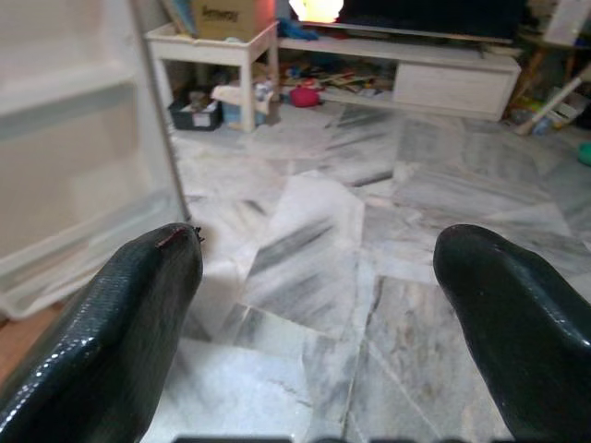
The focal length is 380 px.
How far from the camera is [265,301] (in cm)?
103.4

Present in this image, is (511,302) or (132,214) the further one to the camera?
(132,214)

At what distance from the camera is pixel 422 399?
844mm

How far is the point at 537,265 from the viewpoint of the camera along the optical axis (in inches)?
2.84

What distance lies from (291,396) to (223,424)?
0.15 meters

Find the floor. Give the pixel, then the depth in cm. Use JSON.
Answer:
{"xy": [368, 231], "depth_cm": 126.4}

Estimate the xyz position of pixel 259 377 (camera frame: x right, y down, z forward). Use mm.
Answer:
(-91, 359, 870)

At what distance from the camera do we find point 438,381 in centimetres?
87.7

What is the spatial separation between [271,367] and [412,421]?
13.01 inches

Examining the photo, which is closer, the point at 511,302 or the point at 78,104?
the point at 511,302

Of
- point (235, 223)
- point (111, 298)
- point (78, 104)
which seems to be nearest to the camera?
point (111, 298)

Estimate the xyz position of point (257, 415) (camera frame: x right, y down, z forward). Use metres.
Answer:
(-0.091, 0.415, 0.807)

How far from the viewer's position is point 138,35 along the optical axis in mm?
611

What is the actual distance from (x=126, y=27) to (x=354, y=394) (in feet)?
2.76

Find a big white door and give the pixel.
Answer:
[74,157]

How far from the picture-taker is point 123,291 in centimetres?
6.4

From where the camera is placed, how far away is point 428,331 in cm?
97.5

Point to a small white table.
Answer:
(218, 46)

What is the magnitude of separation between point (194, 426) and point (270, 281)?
1.378ft

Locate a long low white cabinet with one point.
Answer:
(444,77)

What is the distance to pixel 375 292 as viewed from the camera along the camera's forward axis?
3.500 feet
